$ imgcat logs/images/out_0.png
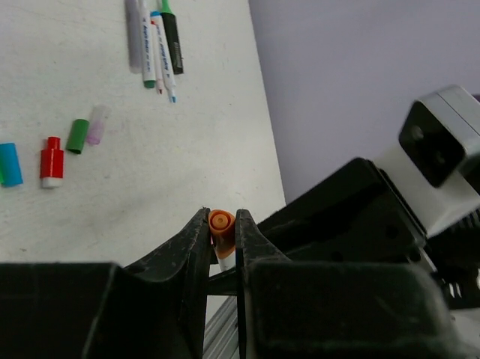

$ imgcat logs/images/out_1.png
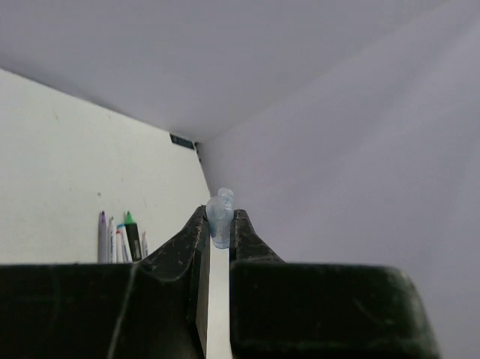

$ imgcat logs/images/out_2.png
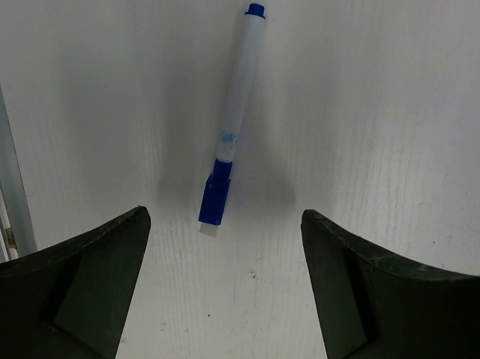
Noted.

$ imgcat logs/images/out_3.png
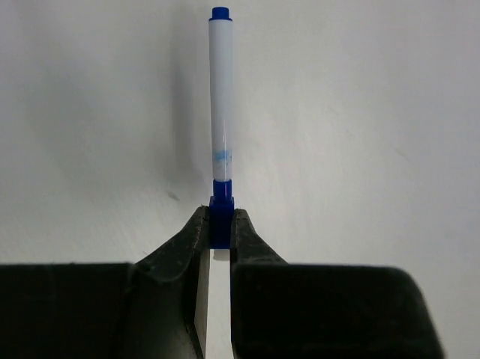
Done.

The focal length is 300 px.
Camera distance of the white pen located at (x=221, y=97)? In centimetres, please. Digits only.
12.2
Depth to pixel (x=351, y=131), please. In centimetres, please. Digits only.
17.8
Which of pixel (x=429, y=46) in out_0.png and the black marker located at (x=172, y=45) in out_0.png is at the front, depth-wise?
black marker located at (x=172, y=45) in out_0.png
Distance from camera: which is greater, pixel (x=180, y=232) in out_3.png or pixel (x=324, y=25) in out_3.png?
pixel (x=324, y=25) in out_3.png
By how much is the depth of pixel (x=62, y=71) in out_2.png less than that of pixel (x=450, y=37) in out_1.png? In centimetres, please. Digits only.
52.9
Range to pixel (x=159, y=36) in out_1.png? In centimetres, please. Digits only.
53.7
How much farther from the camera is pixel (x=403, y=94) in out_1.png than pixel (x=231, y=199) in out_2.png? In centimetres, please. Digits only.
55.2
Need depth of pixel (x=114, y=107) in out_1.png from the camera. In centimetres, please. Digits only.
68.5
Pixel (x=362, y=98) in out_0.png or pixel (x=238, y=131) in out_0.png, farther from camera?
pixel (x=362, y=98) in out_0.png
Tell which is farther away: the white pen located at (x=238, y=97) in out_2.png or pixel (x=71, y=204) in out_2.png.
pixel (x=71, y=204) in out_2.png
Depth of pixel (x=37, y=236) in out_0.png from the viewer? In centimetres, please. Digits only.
22.7
